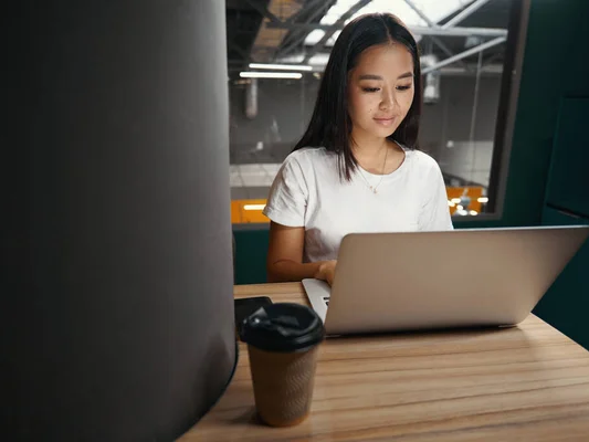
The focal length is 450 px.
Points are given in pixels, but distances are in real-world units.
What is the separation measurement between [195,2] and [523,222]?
3374mm

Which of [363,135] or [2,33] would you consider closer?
[2,33]

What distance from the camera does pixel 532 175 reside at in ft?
10.9

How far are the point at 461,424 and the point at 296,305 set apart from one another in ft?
1.00

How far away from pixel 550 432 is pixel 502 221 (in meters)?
2.97

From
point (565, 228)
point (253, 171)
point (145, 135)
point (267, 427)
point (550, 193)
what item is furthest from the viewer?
point (253, 171)

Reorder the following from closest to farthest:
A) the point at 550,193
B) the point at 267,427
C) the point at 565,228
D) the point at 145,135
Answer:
the point at 145,135
the point at 267,427
the point at 565,228
the point at 550,193

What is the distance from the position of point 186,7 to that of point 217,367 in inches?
20.5

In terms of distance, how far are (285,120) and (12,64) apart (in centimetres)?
451

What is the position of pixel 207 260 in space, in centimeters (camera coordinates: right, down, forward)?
(-13, 6, 65)

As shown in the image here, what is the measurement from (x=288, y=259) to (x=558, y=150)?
2.31 meters

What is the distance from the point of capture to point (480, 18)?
12.7ft

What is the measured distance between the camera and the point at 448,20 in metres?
4.74

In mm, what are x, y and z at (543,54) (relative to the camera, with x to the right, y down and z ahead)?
(1733, -1159, 3146)

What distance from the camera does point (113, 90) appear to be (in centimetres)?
49

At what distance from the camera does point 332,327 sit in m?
0.90

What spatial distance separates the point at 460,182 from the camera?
6.39 metres

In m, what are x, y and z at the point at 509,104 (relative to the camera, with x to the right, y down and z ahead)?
(1.54, -0.83, 3.23)

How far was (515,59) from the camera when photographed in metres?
3.18

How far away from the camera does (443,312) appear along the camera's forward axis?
2.99 ft

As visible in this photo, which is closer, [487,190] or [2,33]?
[2,33]

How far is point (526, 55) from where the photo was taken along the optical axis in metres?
3.14

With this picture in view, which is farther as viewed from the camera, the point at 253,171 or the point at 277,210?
the point at 253,171
